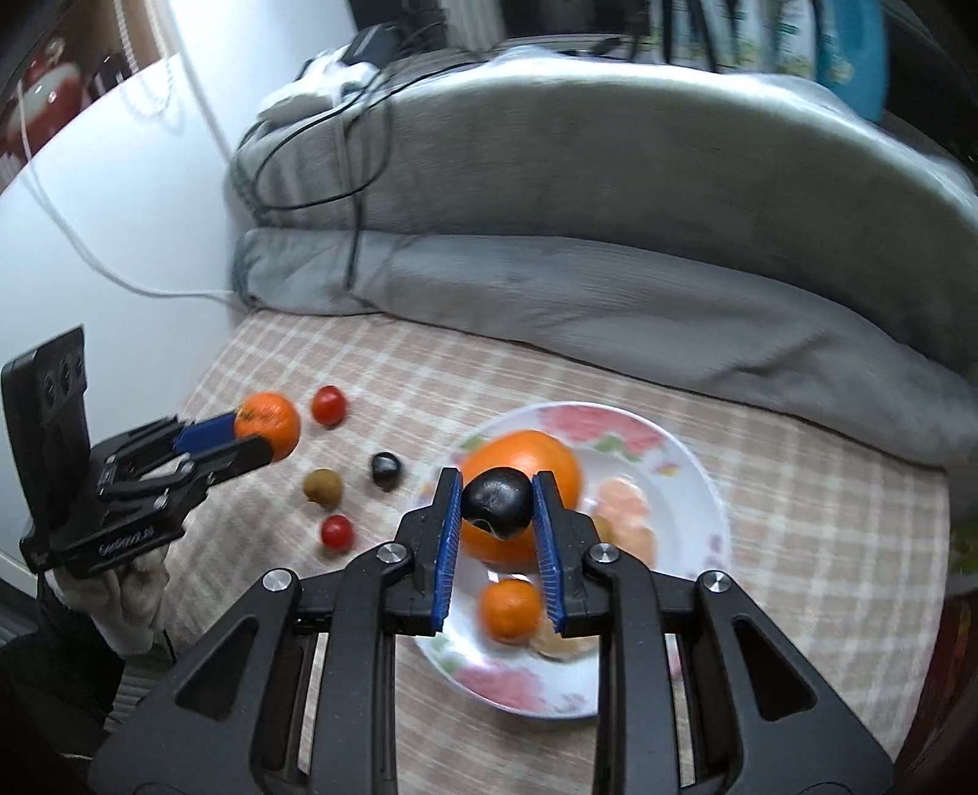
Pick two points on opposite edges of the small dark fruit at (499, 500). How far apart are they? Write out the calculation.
True span ≈ 2.2 cm
Edge pixels: (483, 530), (517, 470)
Apparent span = √((517 - 483)² + (530 - 470)²) = 69 px
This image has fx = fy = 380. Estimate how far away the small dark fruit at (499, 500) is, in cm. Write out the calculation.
Distance from the camera = focal length × true span / apparent span = 380 × 2.2 / 69 = 12.1 cm
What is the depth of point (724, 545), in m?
0.156
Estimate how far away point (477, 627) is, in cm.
17.4
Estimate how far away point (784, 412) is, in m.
0.216
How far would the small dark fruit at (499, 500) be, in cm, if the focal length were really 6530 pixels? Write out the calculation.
Distance from the camera = focal length × true span / apparent span = 6530 × 2.2 / 69 = 208.2 cm
